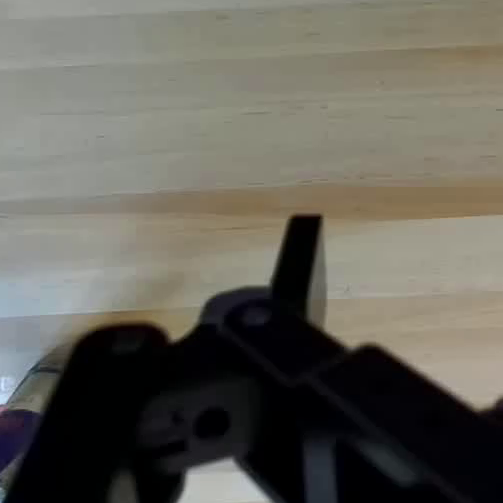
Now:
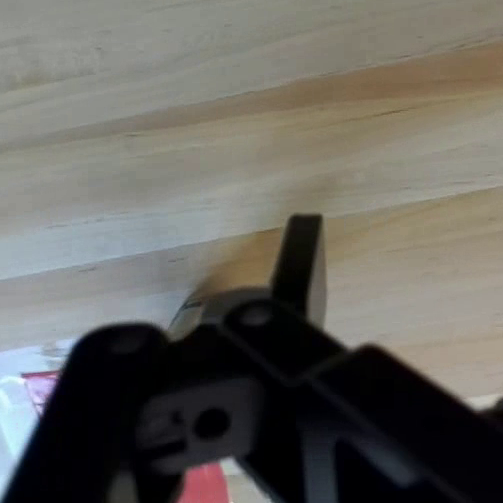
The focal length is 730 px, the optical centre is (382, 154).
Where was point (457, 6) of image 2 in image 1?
[307, 149]
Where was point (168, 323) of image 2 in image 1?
[21, 379]
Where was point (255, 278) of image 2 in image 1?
hidden
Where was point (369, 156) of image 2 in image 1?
[218, 261]
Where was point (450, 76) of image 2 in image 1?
[296, 205]
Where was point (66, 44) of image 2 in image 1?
out of view
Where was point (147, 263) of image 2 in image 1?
[6, 326]
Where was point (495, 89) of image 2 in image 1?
[334, 220]
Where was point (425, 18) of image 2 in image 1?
[279, 155]
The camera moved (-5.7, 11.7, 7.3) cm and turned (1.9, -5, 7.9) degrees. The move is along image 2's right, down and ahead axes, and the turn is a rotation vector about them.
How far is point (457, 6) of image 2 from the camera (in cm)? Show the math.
Same point in image 1: (307, 149)
Lens distortion: small
Corrected for the turn = (307, 149) rotated by (-1.9, 5, -7.9) degrees = (372, 179)
Shift in y = 179 - 6 = 173 px
Pixels from centre = 179 - 154 = 25 px
Depth = (focal length · move down - pixels from centre · move ahead) / shift = (730 · 11.7 - 25 · 7.3) / 173 = (8541 - 182.5) / 173 = 8358.5 / 173 = 48.3 cm
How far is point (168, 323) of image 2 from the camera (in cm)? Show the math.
Same point in image 1: (21, 379)
Lens distortion: small
Corrected for the turn = (21, 379) rotated by (-1.9, 5, -7.9) degrees = (128, 439)
Shift in y = 439 - 323 = 116 px
Pixels from centre = 439 - 154 = 285 px
Depth = (focal length · move down - pixels from centre · move ahead) / shift = (730 · 11.7 - 285 · 7.3) / 116 = (8541 - 2080.5) / 116 = 6460.5 / 116 = 55.7 cm
